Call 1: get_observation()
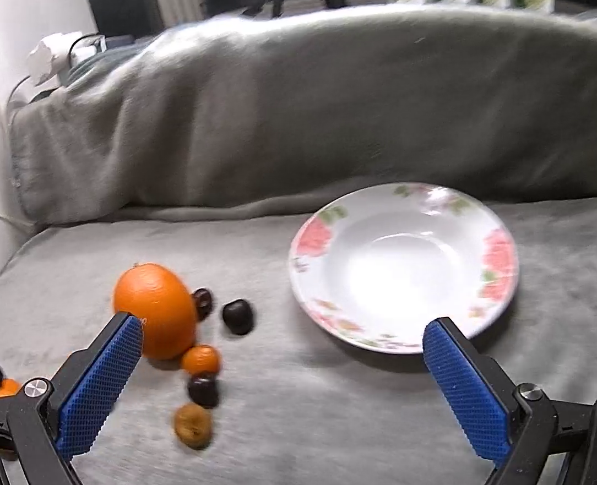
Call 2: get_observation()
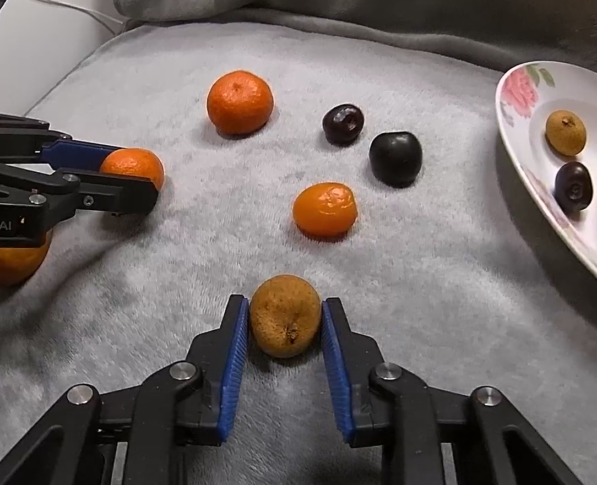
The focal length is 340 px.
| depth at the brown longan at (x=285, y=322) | 111 millimeters |
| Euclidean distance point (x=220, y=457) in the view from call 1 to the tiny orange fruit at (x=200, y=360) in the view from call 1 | 72 millimeters |
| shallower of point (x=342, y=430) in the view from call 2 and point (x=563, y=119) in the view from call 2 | point (x=342, y=430) in the view from call 2 |
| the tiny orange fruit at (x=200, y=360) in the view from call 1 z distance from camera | 225 millimeters |
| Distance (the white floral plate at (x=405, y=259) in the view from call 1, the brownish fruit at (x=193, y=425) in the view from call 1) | 207 millimeters |
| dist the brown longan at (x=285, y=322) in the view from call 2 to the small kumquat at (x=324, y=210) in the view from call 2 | 52 millimeters |
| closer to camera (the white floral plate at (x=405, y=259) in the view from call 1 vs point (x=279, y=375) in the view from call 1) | point (x=279, y=375) in the view from call 1 |
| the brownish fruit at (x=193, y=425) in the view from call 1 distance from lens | 184 millimeters |
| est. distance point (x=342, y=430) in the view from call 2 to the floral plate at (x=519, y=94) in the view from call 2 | 190 millimeters |
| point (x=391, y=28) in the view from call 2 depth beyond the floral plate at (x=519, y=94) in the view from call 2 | 90 millimeters |
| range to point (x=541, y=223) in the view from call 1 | 273 millimeters |
